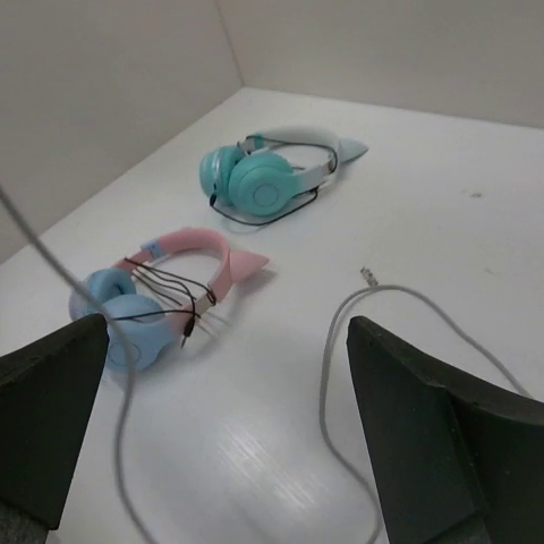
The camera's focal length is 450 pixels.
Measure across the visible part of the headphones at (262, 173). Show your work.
Physical span ~ 21.7 cm
Edges: (208, 196), (348, 139)
Span in the image = sqrt((348 - 208)**2 + (196 - 139)**2) = 151 px
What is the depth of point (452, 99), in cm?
61.1
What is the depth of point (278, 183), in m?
0.562
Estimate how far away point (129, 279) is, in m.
0.545
